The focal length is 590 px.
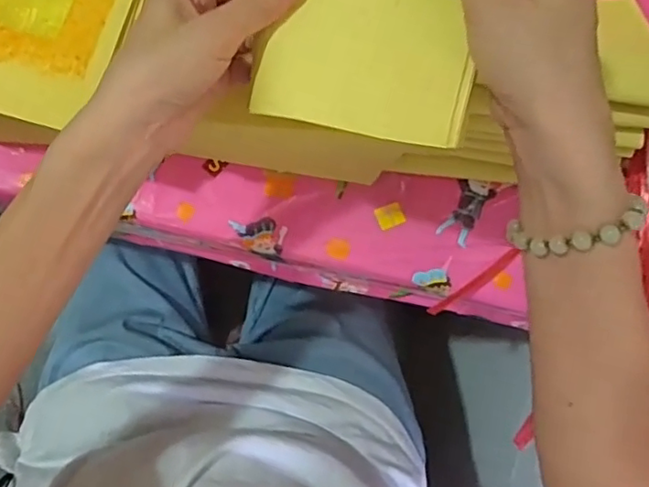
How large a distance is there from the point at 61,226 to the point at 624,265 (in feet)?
0.857

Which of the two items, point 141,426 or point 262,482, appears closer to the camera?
point 262,482

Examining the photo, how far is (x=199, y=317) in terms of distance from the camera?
2.099 ft

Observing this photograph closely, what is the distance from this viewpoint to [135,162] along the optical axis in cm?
27.7

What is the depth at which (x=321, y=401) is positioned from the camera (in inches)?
22.72

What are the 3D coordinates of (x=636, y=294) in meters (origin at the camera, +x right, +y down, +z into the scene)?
(0.139, 0.021, 0.284)

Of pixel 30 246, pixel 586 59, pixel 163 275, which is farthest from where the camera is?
pixel 163 275

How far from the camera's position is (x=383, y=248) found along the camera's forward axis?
463 millimetres

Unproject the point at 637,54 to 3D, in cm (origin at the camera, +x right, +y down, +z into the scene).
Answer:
(21.1, -13.0, 40.9)

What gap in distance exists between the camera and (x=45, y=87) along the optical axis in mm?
334

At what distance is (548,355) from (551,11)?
16.8cm

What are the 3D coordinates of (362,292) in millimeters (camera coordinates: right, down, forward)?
(31, 40, 512)

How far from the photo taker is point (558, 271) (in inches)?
11.62

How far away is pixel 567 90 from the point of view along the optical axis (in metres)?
0.245

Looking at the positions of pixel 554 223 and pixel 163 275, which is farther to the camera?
pixel 163 275

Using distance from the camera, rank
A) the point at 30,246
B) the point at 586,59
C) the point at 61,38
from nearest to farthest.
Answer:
the point at 586,59, the point at 30,246, the point at 61,38

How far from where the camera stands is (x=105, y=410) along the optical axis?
21.15 inches

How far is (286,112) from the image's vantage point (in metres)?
0.288

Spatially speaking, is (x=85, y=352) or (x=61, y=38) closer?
(x=61, y=38)

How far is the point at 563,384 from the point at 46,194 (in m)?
0.268

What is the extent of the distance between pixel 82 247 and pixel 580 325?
245 millimetres

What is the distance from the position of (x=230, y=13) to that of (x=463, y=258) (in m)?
0.277

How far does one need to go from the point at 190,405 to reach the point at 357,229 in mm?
232
